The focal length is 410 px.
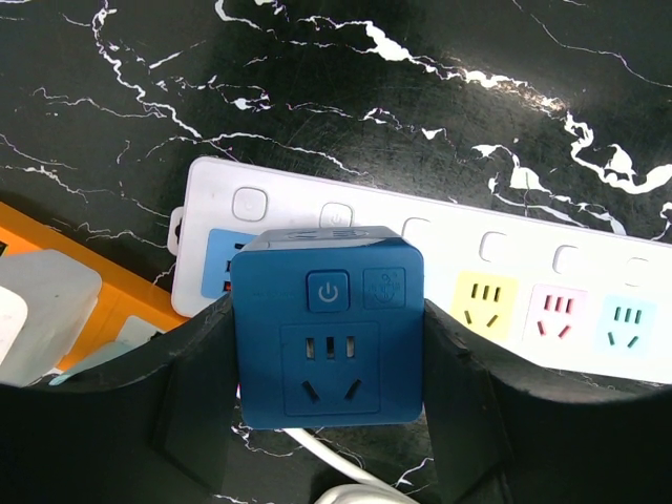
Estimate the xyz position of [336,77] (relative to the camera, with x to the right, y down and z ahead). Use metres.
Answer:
(-0.001, -0.097, 0.221)

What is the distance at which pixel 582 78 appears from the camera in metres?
0.236

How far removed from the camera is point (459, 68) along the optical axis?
8.96 inches

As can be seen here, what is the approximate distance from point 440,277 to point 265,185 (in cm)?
9.9

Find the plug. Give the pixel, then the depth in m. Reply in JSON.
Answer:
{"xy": [328, 326], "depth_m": 0.126}

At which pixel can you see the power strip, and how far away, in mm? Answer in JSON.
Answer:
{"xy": [525, 273], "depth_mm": 214}

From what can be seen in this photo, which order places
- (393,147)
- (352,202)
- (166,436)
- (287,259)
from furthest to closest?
(393,147)
(352,202)
(287,259)
(166,436)

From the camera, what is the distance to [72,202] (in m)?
0.215

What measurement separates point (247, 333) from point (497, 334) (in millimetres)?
145

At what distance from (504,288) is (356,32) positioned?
0.158 m

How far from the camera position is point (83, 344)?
0.631ft

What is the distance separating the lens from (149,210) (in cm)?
22.0

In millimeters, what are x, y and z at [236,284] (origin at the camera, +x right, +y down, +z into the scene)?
(-30, 8, 123)

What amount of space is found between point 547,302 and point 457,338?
139 millimetres

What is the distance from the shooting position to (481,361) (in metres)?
0.089

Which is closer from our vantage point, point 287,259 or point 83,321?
point 287,259

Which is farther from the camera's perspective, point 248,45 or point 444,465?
point 248,45

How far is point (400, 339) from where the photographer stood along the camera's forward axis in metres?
0.127

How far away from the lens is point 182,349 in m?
0.093
